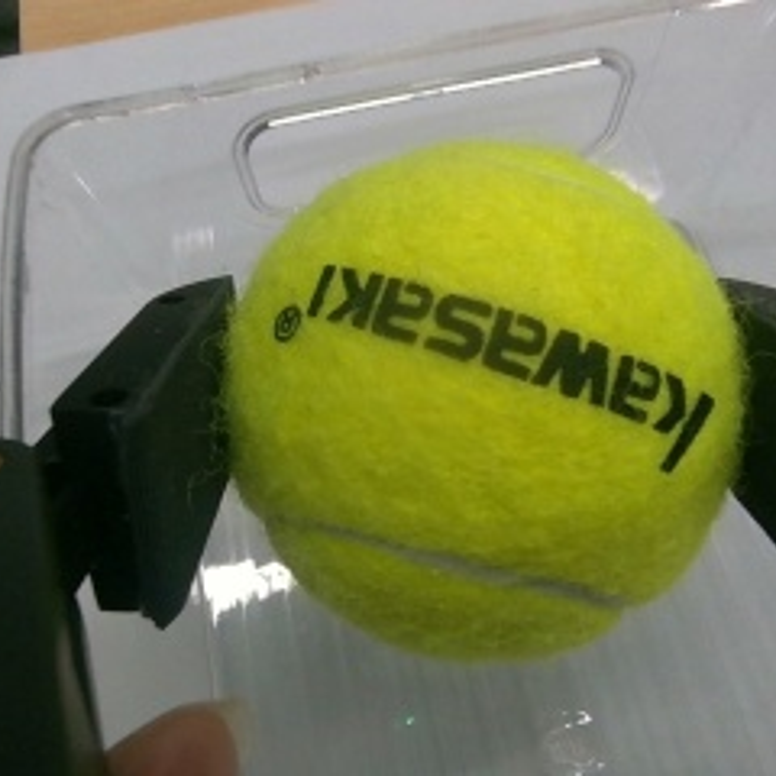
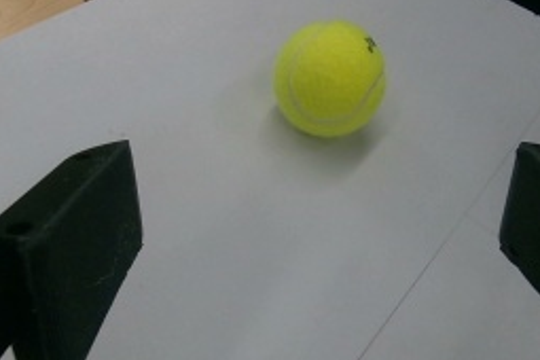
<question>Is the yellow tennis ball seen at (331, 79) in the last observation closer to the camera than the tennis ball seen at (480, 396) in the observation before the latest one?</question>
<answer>no</answer>
